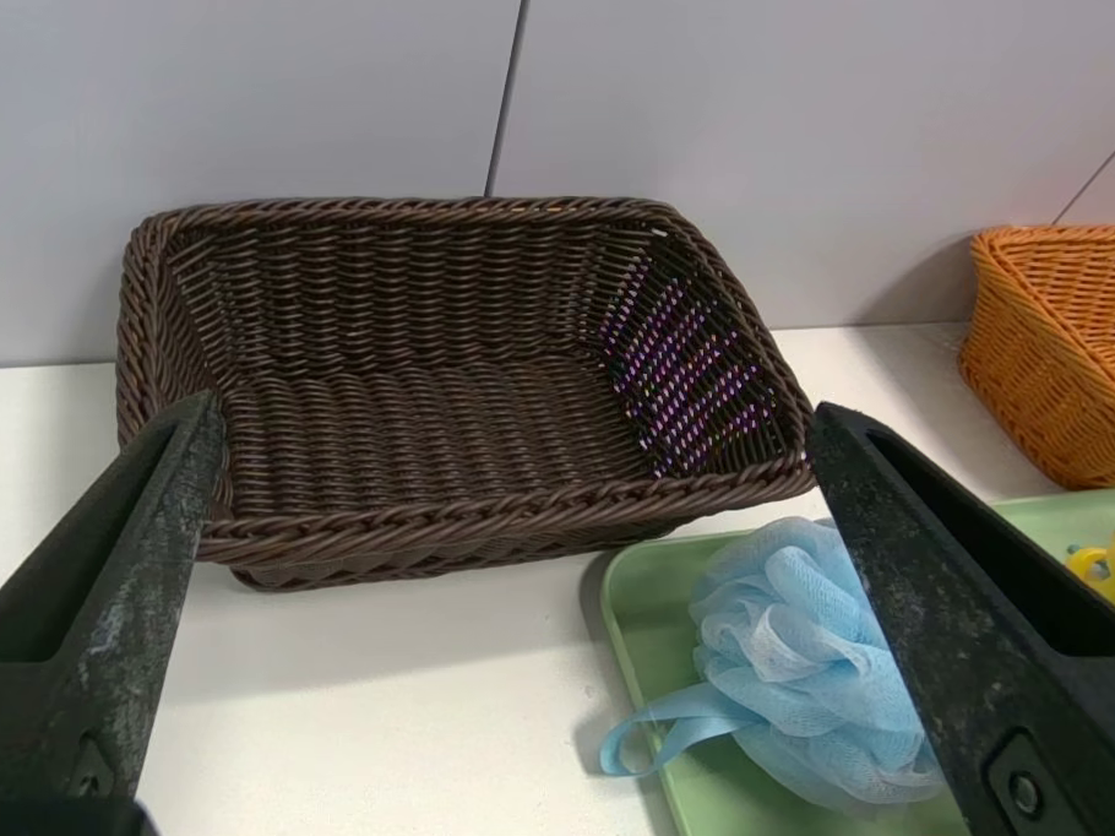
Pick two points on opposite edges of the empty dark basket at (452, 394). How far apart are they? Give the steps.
Physical span ≈ 29.6 cm
Edges: (117, 408), (780, 355)
Span in pixels = sqrt((780 - 117)^2 + (408 - 355)^2) = 665 px
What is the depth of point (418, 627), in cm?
37.5
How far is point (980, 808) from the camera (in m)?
0.083
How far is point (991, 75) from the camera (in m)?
0.424
